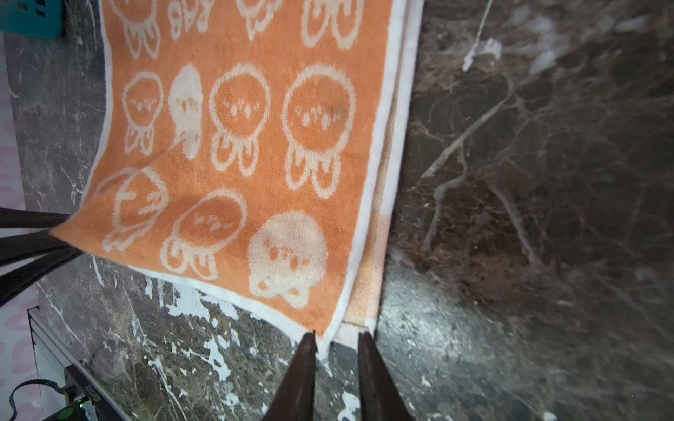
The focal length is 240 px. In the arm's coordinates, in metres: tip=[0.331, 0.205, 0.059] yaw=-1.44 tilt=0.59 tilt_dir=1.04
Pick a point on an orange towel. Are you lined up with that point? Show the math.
Orange towel: at (230, 192)
Going straight down, the gripper lands at: (369, 296)
Error right in the picture ≈ -0.100 m
Error up in the picture ≈ 0.054 m
Picture right, in the arm's axes = (cos(yaw), sin(yaw)) = (cos(-1.44), sin(-1.44)) = (0.130, -0.991)
Picture up, in the arm's axes = (-sin(yaw), cos(yaw)) = (0.991, 0.130)
Move = error right × picture right + error up × picture up = -0.100 × (0.130, -0.991) + 0.054 × (0.991, 0.130) = (0.041, 0.106) m
New position = tip + move = (0.331, 0.205) + (0.041, 0.106) = (0.372, 0.311) m
Length of the move = √(0.041² + 0.106²) = 0.114 m
Lined up (within 0.02 m)? 0.114 ≥ 0.02, so no
